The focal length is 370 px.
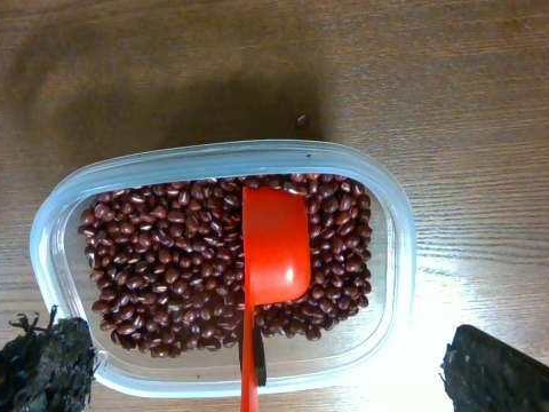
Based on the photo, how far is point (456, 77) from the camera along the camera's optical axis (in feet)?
0.648

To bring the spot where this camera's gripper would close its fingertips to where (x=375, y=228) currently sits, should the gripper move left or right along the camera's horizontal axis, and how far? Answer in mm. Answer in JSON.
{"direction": "right", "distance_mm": 48}

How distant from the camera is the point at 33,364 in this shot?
7.2cm

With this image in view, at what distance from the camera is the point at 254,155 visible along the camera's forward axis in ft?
0.463

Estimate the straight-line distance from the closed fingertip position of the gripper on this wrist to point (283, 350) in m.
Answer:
0.104

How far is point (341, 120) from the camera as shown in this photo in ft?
0.675

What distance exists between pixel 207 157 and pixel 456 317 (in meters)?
0.211

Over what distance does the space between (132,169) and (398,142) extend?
5.66 inches

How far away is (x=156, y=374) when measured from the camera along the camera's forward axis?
0.608ft

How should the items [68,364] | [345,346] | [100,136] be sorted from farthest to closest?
1. [100,136]
2. [345,346]
3. [68,364]

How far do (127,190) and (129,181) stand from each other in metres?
0.030

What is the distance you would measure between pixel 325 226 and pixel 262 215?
0.034 m

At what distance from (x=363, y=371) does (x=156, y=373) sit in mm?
102

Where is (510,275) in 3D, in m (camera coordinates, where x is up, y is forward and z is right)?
(-0.046, 0.242, 0.155)

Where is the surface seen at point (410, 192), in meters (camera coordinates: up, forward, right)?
(0.008, 0.221, 0.081)

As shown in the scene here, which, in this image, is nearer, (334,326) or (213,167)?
(213,167)

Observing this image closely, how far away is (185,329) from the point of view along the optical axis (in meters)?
0.189

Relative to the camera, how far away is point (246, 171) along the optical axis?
14.2 centimetres

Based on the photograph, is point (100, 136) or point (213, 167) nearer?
point (213, 167)

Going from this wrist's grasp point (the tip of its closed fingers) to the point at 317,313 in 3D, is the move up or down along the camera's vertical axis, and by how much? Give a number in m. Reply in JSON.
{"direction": "down", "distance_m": 0.020}

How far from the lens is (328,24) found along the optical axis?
0.189 meters

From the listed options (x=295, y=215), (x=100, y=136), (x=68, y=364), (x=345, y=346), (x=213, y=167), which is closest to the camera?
(x=68, y=364)

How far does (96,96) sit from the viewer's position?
0.661 feet

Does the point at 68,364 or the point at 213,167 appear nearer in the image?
the point at 68,364

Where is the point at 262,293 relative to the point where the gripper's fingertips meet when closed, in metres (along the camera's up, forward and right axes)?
(-0.004, 0.069, -0.005)

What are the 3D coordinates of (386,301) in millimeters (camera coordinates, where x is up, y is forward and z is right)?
(-44, 170, 51)

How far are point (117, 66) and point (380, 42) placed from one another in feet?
0.456
